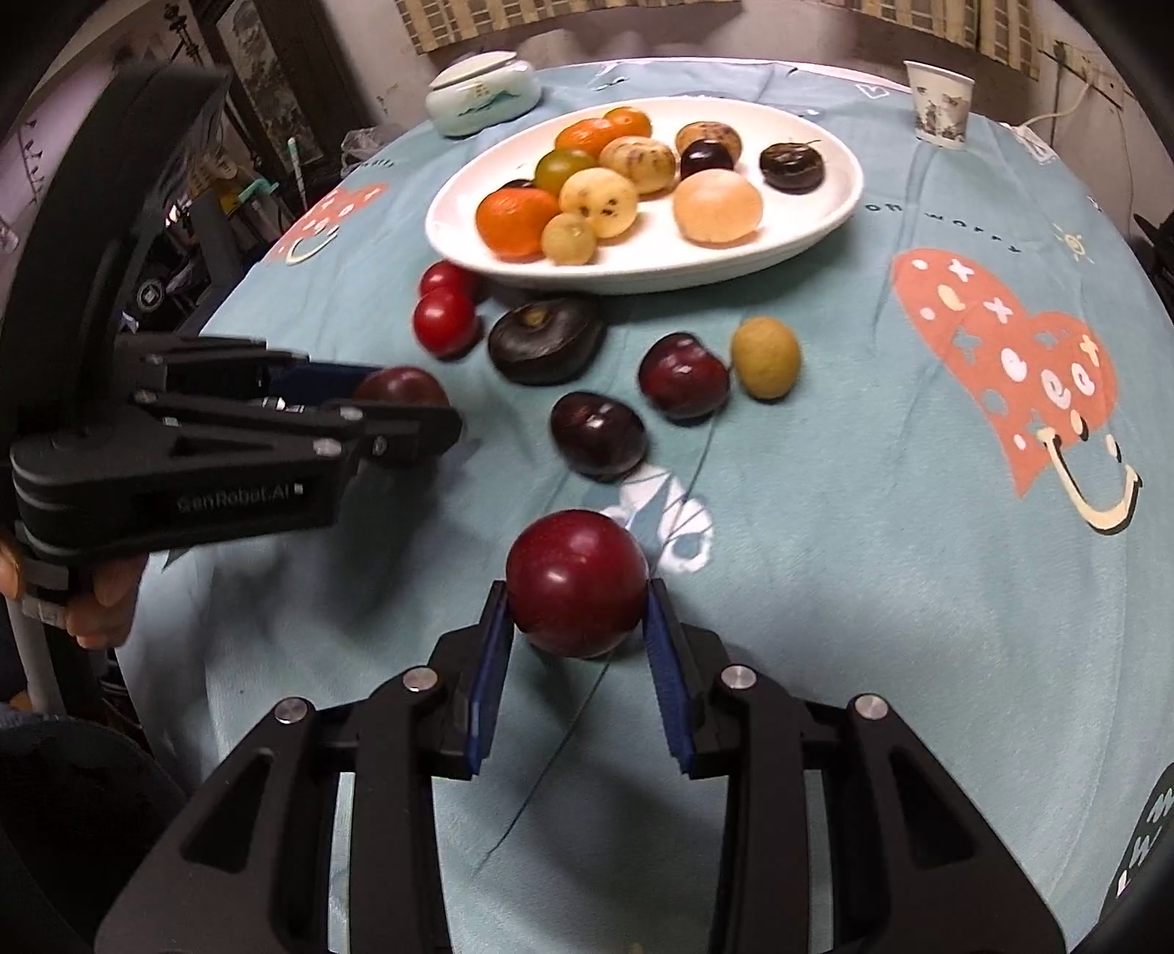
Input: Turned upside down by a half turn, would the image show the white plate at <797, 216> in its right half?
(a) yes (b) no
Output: b
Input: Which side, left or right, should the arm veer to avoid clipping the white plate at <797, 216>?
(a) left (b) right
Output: a
